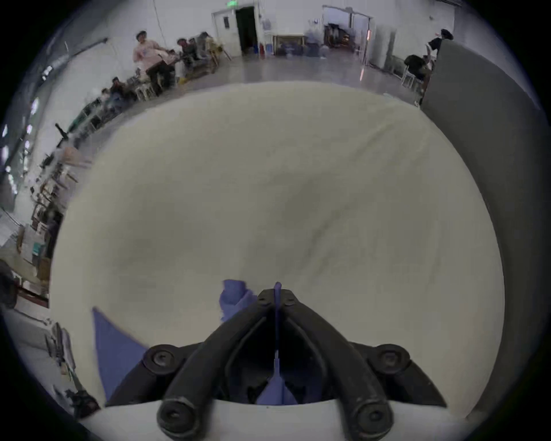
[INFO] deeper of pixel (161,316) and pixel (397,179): pixel (397,179)
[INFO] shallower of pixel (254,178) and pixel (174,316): pixel (174,316)
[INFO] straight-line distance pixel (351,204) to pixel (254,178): 18.3 cm
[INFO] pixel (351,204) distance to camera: 26.2 cm
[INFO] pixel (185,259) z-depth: 23.9 cm
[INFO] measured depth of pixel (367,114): 41.1 cm
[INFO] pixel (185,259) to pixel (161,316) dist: 11.2 cm
